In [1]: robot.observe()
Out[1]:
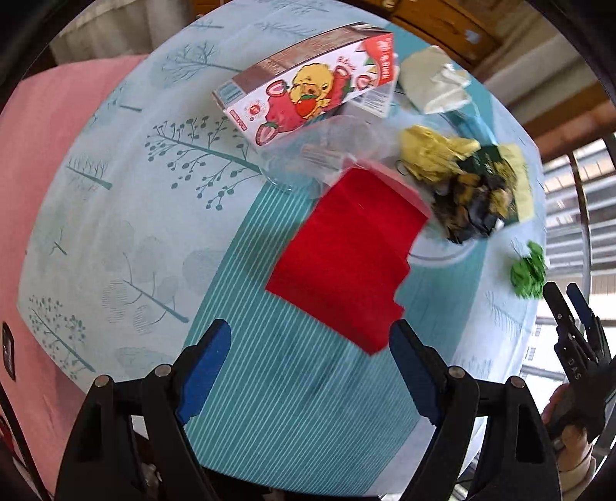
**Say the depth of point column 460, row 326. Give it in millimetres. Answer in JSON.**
{"value_mm": 179}

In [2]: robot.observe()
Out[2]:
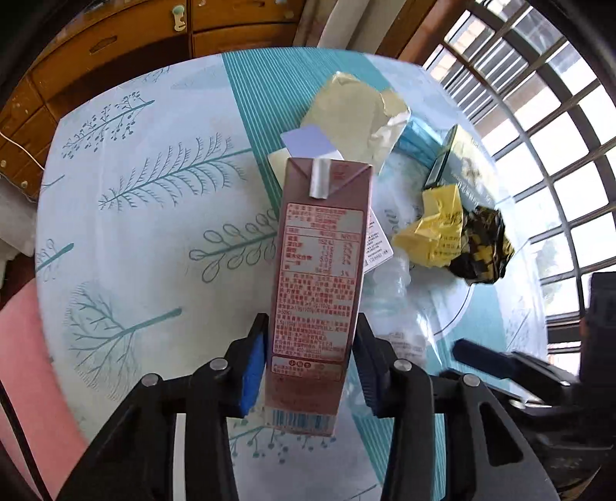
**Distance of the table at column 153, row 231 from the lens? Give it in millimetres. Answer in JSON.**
{"value_mm": 139}

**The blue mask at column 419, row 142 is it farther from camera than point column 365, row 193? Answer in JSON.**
{"value": true}

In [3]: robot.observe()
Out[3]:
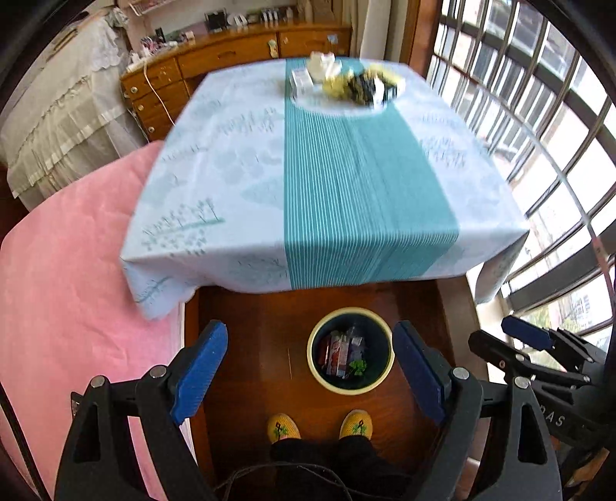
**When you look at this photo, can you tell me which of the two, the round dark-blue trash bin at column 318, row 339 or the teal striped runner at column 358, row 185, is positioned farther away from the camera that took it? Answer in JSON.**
{"value": "round dark-blue trash bin"}

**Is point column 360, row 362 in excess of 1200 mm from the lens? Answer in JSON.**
{"value": false}

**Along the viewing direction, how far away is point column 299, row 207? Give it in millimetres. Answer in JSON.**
{"value_mm": 272}

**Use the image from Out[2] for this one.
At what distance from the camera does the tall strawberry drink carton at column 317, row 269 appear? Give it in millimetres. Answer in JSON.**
{"value_mm": 99}

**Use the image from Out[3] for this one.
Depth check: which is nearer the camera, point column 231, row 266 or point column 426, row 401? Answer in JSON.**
{"value": "point column 426, row 401"}

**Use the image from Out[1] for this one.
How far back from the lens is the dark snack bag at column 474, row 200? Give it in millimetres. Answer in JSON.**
{"value_mm": 128}

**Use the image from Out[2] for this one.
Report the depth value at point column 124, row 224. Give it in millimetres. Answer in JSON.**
{"value_mm": 134}

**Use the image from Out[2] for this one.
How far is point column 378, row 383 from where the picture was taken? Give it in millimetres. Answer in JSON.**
{"value_mm": 71}

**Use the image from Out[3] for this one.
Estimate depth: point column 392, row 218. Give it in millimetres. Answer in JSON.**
{"value_mm": 270}

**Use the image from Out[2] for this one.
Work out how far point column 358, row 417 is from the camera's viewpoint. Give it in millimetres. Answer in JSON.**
{"value_mm": 145}

